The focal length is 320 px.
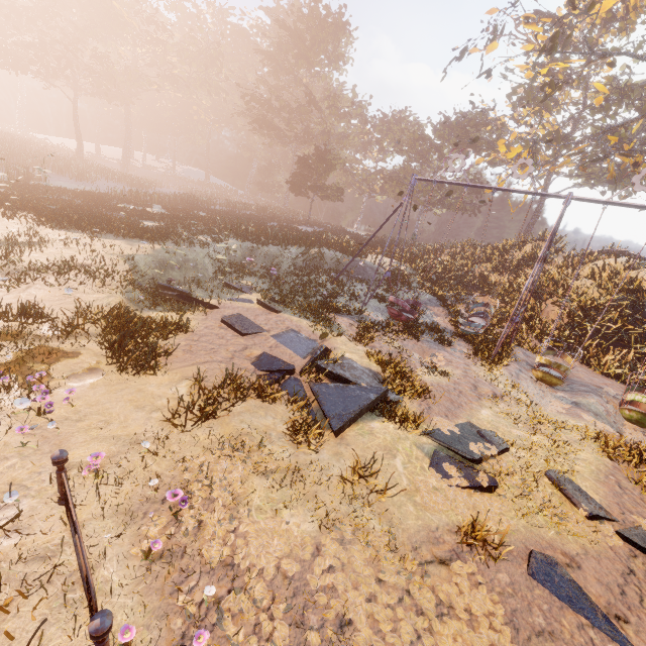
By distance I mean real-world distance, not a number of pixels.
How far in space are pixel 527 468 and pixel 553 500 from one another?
0.68 meters

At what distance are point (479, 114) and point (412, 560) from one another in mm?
47260

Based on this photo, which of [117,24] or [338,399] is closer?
[338,399]

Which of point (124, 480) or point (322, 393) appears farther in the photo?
point (322, 393)

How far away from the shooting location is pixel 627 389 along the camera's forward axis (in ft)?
34.8

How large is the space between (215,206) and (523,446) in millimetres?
38743

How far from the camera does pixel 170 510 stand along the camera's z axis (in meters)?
4.05

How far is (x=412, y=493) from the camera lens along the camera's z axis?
5.61 metres

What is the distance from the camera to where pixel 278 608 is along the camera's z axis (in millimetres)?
3328

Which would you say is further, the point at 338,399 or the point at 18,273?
the point at 18,273

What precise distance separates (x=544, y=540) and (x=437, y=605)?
2512 millimetres

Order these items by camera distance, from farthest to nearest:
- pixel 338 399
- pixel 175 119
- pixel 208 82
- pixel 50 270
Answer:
pixel 175 119 → pixel 208 82 → pixel 50 270 → pixel 338 399

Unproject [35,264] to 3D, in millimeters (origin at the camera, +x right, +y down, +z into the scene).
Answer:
(-8738, -1766, 9828)

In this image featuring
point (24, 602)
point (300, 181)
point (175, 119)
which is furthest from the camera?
point (175, 119)

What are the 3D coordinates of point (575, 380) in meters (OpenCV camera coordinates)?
(9.90, 2.23, 12.64)

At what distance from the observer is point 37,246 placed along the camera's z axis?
11398 millimetres

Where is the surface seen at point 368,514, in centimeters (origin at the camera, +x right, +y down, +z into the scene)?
(70, 291, 492)

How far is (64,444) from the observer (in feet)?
15.5

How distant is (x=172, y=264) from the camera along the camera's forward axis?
1366 cm

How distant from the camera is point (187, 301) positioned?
36.3 feet

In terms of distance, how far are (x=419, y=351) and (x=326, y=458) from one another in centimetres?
799

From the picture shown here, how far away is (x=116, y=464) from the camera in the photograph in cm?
459

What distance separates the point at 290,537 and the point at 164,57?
61.4 meters
